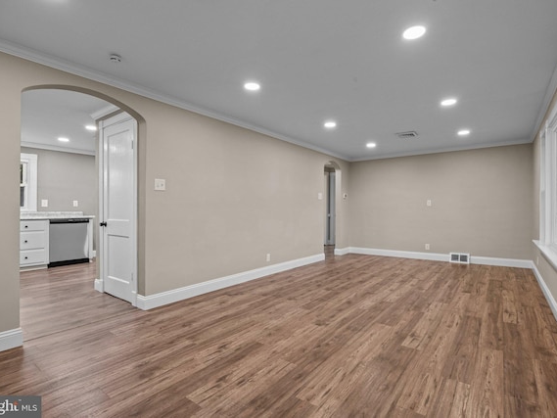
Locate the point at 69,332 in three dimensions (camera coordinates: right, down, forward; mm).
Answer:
(-1939, 1144, 2784)

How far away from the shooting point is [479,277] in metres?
4.78

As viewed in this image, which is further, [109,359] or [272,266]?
[272,266]

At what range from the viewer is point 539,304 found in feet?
11.1

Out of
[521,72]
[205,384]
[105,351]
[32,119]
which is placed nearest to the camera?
[205,384]

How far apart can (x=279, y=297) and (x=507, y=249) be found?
16.0 feet

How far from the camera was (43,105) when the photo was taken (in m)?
4.00

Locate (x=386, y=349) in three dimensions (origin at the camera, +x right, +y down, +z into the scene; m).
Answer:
(0.87, 1.14, 2.35)

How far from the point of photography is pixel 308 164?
6.08 metres

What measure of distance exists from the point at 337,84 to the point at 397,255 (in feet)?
16.3

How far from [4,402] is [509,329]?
390cm

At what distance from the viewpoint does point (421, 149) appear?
252 inches

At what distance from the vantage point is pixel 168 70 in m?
2.92

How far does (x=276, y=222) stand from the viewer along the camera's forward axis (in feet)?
17.1

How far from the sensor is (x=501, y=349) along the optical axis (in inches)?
91.4

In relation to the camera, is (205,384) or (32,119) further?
(32,119)

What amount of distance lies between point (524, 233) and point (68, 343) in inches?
283

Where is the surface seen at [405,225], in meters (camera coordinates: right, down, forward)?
(2.99, 0.39, 6.81)

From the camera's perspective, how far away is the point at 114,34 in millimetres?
2324

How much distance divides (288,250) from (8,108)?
4188mm

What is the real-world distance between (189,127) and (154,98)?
0.53 meters

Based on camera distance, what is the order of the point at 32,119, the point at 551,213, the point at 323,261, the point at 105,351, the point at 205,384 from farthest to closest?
the point at 323,261 → the point at 32,119 → the point at 551,213 → the point at 105,351 → the point at 205,384

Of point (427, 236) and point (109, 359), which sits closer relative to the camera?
point (109, 359)
